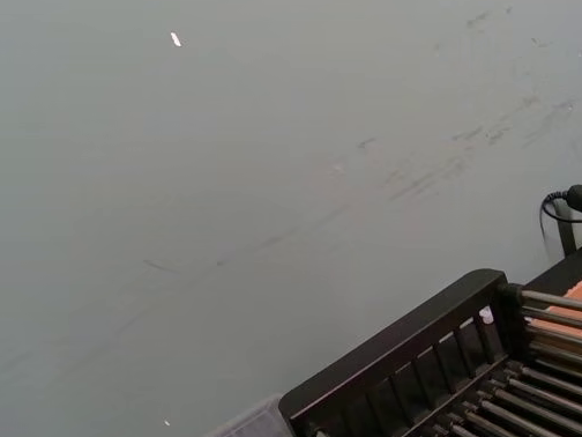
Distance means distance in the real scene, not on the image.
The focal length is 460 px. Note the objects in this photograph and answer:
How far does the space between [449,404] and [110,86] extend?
397 mm

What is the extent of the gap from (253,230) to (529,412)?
28.7cm

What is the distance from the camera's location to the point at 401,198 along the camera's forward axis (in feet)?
1.65

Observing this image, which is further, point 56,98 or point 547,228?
point 547,228

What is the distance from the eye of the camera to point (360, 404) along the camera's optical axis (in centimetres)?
39.3

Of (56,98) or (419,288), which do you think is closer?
(56,98)

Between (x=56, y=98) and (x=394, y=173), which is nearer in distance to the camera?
(x=56, y=98)

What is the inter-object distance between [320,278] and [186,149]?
0.19 m

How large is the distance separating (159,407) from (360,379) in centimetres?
21.4

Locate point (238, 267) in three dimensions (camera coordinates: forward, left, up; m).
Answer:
(0.454, 0.052, -0.049)

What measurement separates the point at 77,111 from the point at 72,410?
0.28 metres

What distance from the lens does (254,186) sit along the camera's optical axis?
44.0cm

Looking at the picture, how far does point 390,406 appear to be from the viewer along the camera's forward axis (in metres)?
0.40

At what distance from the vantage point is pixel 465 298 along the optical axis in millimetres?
395

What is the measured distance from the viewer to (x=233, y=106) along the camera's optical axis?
0.41 m

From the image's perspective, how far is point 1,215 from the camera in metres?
0.38

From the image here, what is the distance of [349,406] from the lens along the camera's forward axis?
385 millimetres

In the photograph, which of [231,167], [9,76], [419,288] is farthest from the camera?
[419,288]

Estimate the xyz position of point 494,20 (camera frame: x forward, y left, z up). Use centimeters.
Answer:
(49.3, -21.7, 21.1)

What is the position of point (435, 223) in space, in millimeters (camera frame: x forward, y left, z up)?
(528, -167, -6)

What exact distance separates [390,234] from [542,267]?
25.7 cm

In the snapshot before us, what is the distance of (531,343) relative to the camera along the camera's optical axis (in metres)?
0.41

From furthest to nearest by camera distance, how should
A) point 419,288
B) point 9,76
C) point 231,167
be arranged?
point 419,288
point 231,167
point 9,76
